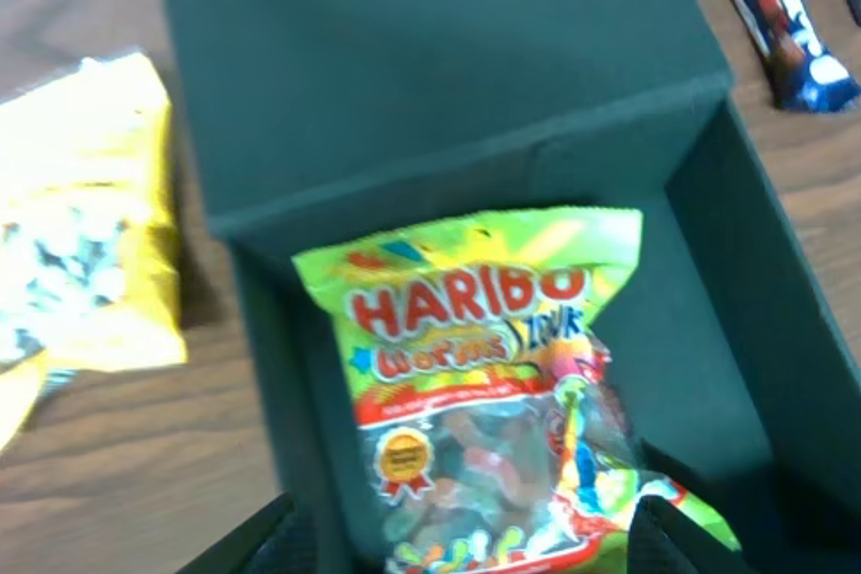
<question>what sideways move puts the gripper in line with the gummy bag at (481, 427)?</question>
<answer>Right by 0.7 centimeters.</answer>
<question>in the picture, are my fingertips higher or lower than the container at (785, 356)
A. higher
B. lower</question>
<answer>B</answer>
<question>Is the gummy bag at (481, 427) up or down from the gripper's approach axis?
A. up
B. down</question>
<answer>B</answer>
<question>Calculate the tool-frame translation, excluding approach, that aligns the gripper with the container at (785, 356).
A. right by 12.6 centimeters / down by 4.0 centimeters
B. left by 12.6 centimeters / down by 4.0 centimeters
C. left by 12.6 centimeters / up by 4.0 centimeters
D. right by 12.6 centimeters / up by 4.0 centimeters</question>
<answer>A</answer>
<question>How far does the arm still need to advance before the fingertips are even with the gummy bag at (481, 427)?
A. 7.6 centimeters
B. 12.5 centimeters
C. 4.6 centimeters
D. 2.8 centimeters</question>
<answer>B</answer>
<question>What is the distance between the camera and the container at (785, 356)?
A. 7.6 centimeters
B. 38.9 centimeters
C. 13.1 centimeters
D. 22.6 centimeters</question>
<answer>D</answer>
